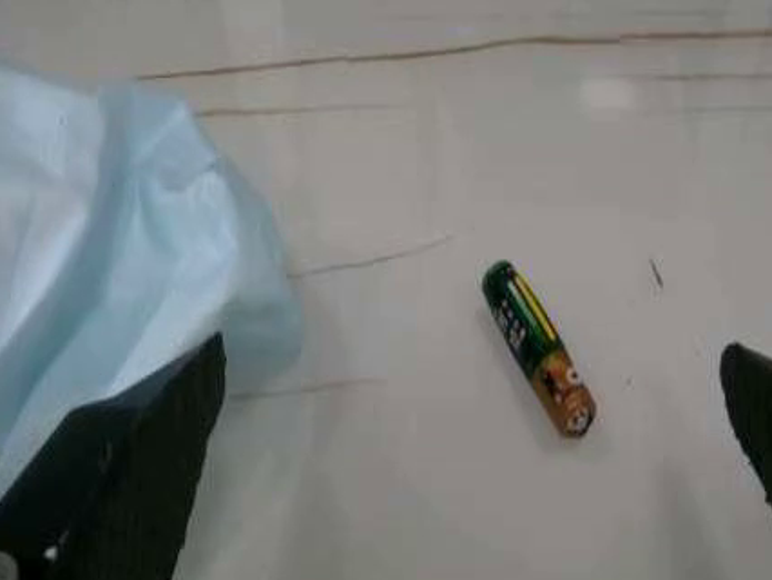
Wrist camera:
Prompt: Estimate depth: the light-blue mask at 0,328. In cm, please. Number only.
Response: 11.4

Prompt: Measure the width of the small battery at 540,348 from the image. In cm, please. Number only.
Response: 1.2

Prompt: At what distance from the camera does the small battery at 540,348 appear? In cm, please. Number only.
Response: 14.7

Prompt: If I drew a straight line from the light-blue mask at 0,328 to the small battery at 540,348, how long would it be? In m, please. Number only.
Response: 0.117

